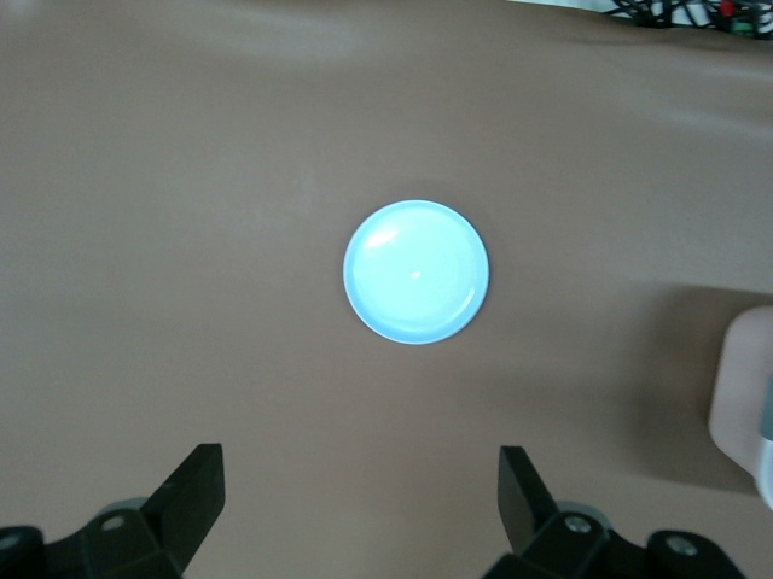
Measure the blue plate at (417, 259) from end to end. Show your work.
Actual span ≈ 18.7 cm
Opposite edges: (343, 272), (488, 272)
Span in the image = 488 - 343 = 145 px
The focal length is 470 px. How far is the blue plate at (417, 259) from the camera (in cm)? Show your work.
Depth = focal length * actual span / span in the image = 470 * 18.7 / 145 = 60.6 cm
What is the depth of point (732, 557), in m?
0.608
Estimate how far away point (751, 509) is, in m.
0.602
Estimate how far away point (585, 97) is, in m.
0.588
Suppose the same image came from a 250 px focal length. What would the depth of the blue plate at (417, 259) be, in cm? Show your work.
Depth = focal length * actual span / span in the image = 250 * 18.7 / 145 = 32.2 cm
